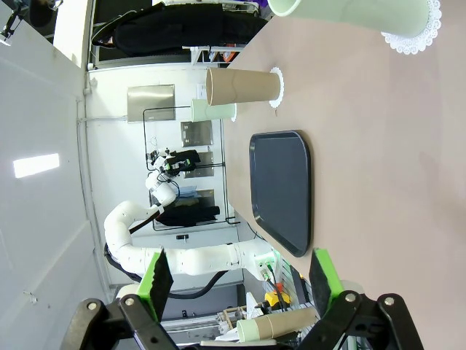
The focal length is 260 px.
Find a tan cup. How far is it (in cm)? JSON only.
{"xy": [228, 85], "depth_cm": 53.0}
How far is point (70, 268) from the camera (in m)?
2.763
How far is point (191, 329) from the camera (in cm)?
332.2
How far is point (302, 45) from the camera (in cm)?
44.5
